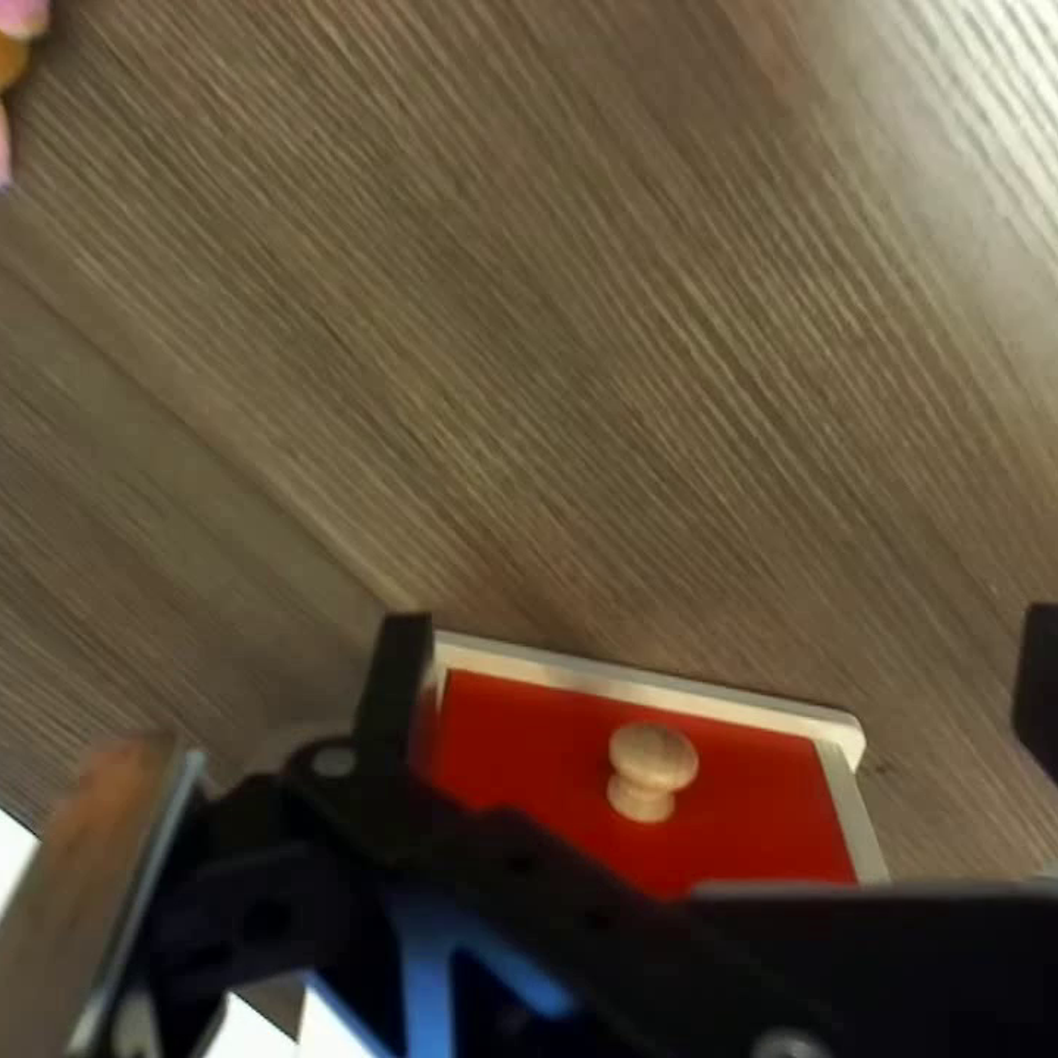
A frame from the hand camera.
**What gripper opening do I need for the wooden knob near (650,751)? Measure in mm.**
roughly 21 mm

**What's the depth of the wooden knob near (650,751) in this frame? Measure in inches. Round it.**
roughly 11 in

